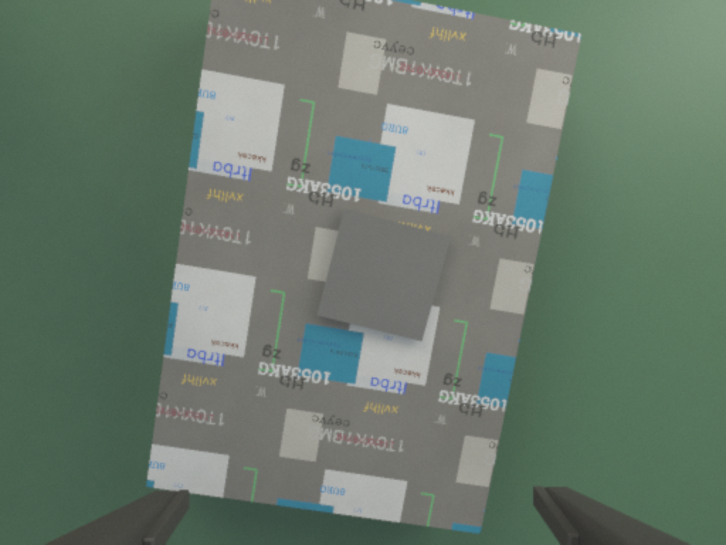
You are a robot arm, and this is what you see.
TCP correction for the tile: right 1.1 cm / up 5.0 cm
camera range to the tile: 20.0 cm
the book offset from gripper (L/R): left 4.3 cm
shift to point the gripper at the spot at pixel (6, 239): left 19.4 cm / up 6.8 cm
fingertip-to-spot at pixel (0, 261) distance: 24.3 cm
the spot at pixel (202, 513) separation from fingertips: 19.1 cm
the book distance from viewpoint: 20.0 cm
